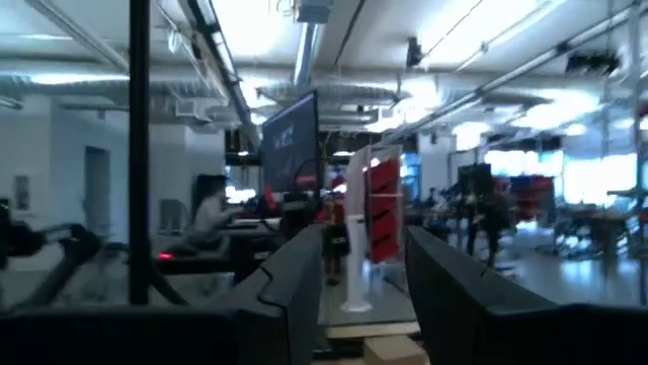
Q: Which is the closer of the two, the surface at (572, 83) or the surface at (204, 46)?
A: surface at (204, 46)
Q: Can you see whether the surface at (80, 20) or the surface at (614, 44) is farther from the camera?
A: surface at (614, 44)
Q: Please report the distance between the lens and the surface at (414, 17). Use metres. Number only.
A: 3.8
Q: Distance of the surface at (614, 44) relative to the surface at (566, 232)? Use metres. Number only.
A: 2.7
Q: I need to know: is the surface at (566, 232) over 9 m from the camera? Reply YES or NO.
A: NO
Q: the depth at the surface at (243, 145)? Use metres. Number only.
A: 5.3
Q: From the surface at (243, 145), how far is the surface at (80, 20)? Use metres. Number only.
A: 2.5
